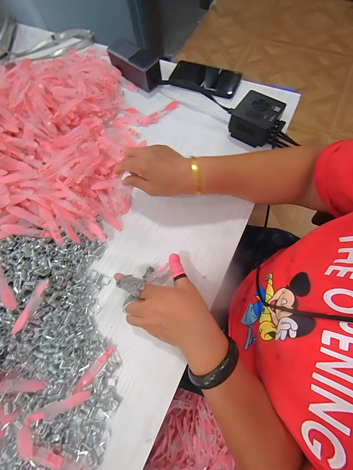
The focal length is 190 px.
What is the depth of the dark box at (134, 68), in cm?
44.6
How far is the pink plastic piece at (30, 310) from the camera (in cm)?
27.2
